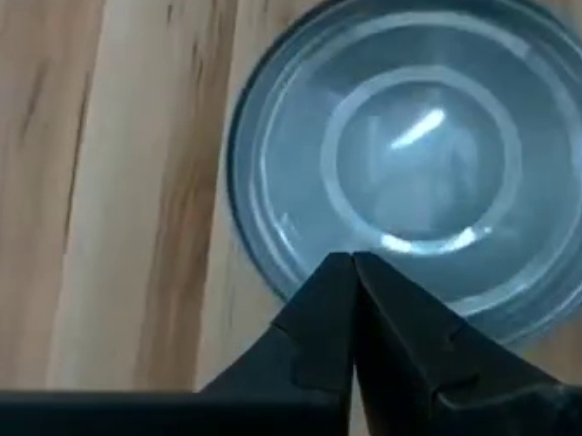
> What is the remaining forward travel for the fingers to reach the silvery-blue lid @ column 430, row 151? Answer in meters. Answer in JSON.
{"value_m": 0.022}
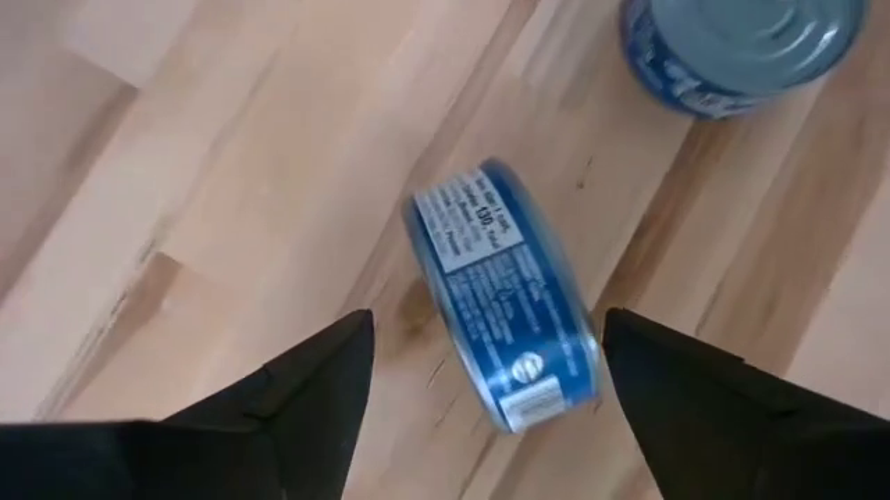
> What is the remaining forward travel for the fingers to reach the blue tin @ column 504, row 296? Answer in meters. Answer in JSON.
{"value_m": 0.007}
